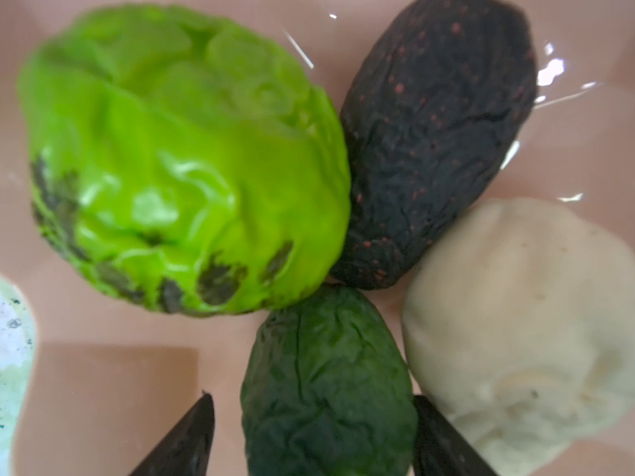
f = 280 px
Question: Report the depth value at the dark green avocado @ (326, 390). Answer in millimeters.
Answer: 71 mm

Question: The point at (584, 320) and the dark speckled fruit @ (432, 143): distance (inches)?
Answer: 2.2 in

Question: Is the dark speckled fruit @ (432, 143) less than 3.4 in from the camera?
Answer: Yes

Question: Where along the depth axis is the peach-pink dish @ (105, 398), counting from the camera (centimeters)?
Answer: 9.0 cm

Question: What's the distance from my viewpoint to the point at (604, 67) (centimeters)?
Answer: 9.3 cm

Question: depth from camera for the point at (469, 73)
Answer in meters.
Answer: 0.067 m

